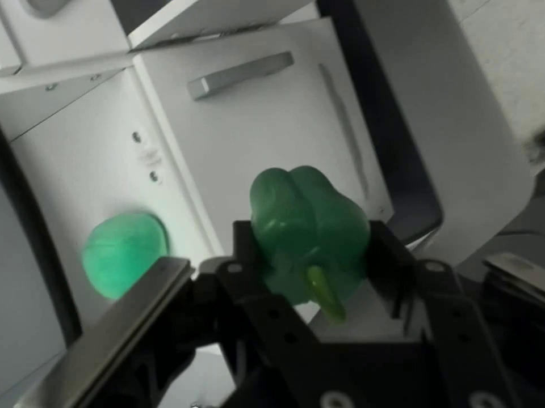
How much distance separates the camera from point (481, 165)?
Estimated at 32.1 cm.
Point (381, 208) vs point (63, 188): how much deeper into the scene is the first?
The gap is 12.5 cm.
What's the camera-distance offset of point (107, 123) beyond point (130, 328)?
21.0 cm more distance.
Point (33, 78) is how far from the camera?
Its depth is about 22.3 cm.
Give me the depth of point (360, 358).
Depth: 9.2 cm.
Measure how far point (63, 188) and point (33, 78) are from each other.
Close to 17.9 cm.
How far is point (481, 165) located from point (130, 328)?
It comes to 29.9 cm.
